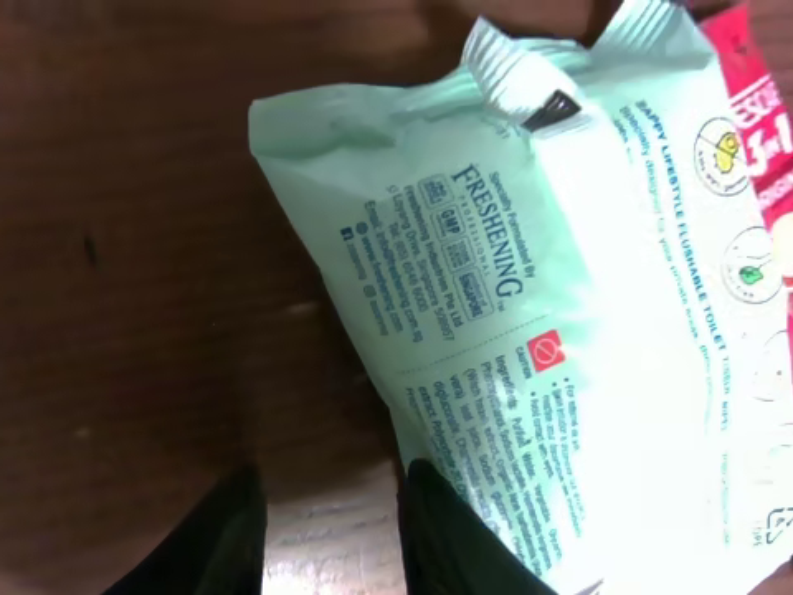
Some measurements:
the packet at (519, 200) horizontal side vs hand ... Right
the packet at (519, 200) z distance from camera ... 8 centimeters
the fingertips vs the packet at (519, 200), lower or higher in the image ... Lower
